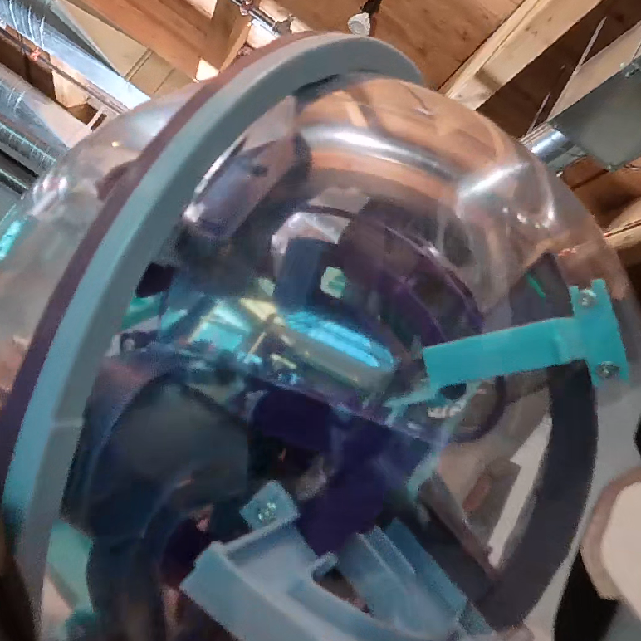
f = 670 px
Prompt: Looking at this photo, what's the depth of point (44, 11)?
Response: I'd estimate 3562 mm.

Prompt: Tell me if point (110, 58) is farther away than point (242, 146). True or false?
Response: True

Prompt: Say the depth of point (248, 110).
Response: That's 119 mm.

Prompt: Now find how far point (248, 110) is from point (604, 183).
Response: 3958 mm or so.

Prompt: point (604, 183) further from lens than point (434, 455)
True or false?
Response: True

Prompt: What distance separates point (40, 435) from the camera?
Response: I'd estimate 97 mm.

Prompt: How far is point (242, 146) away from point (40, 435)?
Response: Best guess: 62 mm.

